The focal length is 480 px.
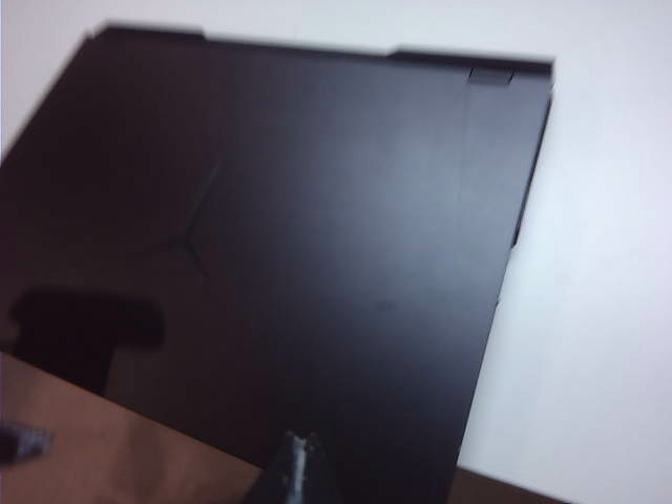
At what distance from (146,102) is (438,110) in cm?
21.2

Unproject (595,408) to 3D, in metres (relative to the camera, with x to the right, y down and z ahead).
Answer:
(0.117, 0.073, 0.222)

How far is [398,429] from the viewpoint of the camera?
8.60 inches

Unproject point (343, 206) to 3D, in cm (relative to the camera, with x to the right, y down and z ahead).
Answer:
(0.1, -2.6, 27.6)

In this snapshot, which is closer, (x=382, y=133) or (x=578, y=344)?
(x=578, y=344)

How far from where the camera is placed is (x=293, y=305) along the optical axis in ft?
0.84

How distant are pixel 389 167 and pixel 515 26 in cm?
14.7

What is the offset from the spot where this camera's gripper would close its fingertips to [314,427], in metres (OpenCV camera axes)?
(-0.004, 0.047, 0.131)

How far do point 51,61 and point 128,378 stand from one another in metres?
0.33

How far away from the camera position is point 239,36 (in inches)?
15.35

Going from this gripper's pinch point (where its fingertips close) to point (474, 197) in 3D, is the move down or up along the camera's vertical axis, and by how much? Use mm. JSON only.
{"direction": "up", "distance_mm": 66}

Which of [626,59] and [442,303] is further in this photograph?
[626,59]

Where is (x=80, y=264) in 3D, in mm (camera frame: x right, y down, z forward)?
(-165, 9, 303)

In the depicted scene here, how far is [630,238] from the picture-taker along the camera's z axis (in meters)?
0.25

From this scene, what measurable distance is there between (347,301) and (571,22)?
24.3 centimetres

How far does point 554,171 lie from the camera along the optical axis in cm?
27.6

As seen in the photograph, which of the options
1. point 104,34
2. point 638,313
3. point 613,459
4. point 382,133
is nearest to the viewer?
point 613,459

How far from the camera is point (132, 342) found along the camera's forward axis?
0.888 ft

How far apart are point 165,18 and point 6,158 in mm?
177

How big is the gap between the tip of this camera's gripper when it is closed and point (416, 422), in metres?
0.14

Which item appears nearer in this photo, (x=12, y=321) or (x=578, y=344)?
(x=578, y=344)

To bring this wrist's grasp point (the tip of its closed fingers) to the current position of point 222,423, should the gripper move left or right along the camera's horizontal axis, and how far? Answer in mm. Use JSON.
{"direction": "left", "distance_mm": 51}

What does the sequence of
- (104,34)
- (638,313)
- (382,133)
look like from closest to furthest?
(638,313) → (382,133) → (104,34)

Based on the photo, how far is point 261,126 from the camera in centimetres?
31.5

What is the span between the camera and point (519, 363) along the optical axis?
0.779 ft

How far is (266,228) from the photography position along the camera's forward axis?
28.2cm

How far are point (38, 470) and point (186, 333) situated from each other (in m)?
0.11
